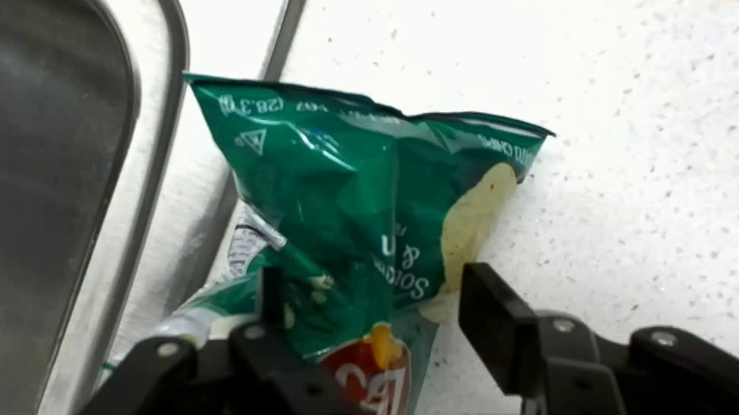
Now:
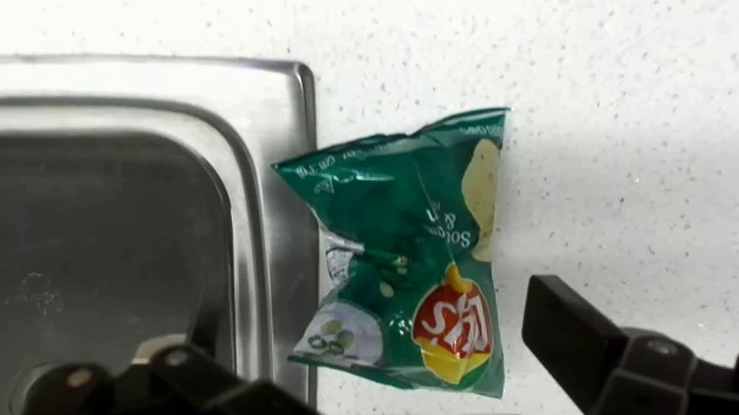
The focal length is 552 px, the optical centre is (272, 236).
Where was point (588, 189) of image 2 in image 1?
[598, 276]
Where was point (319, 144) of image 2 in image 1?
[285, 77]
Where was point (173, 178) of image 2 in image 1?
[105, 98]
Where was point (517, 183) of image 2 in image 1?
[515, 233]
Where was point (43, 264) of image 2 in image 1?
out of view
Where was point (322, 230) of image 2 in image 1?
[240, 196]
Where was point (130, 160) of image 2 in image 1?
[62, 55]
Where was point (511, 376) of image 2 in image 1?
out of view
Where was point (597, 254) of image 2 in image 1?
hidden
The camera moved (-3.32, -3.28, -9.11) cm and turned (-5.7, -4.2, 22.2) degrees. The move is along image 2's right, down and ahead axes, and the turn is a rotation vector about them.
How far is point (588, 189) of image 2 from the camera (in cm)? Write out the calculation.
Match in image 1: (598, 276)
Lens distortion: small
With the camera's turn undone = (598, 276) rotated by (5.7, 4.2, -22.2) degrees = (637, 82)
Shift in y = 82 − 189 = -107 px
Pixels from centre = 82 − 236 = -154 px
Depth = (focal length × move down − pixels from centre × move ahead) / shift = (552 × (-3.28) − (-154) × (-9.11)) / (-107) = (-1810.56 − 1402.94) / (-107) = -3213.5 / (-107) = 30.0 cm
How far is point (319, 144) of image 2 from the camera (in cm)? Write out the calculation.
Match in image 1: (285, 77)
Lens distortion: small
With the camera's turn undone = (285, 77) rotated by (5.7, 4.2, -22.2) degrees = (252, 16)
Shift in y = 16 − 144 = -128 px
Pixels from centre = 16 − 236 = -220 px
Depth = (focal length × move down − pixels from centre × move ahead) / shift = (552 × (-3.28) − (-220) × (-9.11)) / (-128) = (-1810.56 − 2004.2) / (-128) = -3814.76 / (-128) = 29.8 cm
